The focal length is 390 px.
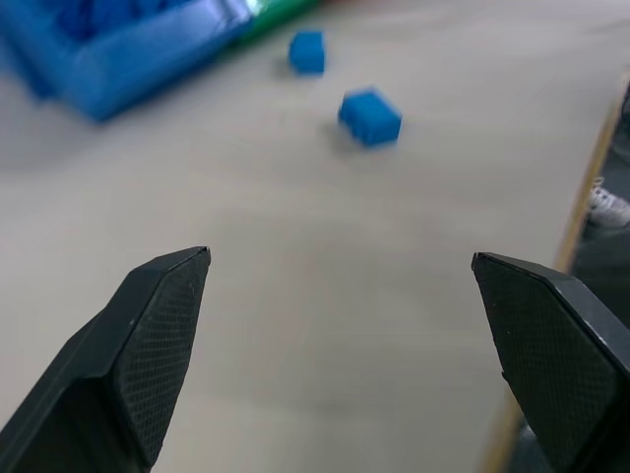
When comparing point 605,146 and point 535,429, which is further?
point 605,146

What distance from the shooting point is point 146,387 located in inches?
2.50

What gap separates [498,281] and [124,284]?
8.0cm

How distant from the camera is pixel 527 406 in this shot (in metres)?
0.075

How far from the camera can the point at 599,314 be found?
0.212 ft

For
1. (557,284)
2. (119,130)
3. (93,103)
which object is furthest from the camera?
(119,130)

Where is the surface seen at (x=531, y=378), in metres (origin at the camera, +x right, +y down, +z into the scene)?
(0.042, 0.027, 0.074)

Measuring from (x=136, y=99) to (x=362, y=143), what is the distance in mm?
147

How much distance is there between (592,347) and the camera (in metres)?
0.061

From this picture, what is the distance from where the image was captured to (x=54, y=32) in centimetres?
19.1

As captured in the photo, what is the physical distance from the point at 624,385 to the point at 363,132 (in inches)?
6.79

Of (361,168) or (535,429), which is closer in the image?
(535,429)

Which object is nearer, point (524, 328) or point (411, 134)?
point (524, 328)

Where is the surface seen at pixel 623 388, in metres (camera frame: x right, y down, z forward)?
(0.045, 0.022, 0.055)

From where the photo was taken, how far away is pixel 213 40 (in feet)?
0.727

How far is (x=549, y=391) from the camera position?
6.9 centimetres

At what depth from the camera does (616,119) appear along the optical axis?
222mm

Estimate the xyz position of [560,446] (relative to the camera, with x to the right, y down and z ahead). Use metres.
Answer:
(0.043, 0.036, 0.066)

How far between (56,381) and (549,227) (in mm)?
187

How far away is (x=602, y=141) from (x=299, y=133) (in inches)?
6.59

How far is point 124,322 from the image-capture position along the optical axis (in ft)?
0.203

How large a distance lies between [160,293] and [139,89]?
0.167m

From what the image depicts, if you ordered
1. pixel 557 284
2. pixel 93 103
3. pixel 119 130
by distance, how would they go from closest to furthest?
pixel 557 284, pixel 93 103, pixel 119 130
